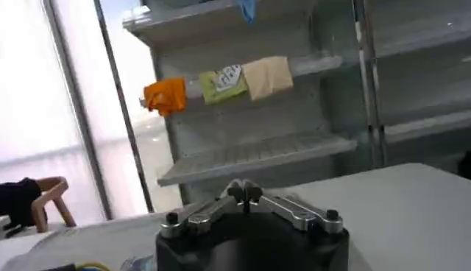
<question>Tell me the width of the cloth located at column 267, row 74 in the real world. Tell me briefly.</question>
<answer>7.2in</answer>
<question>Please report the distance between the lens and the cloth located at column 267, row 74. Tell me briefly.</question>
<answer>Its depth is about 40.7in.</answer>
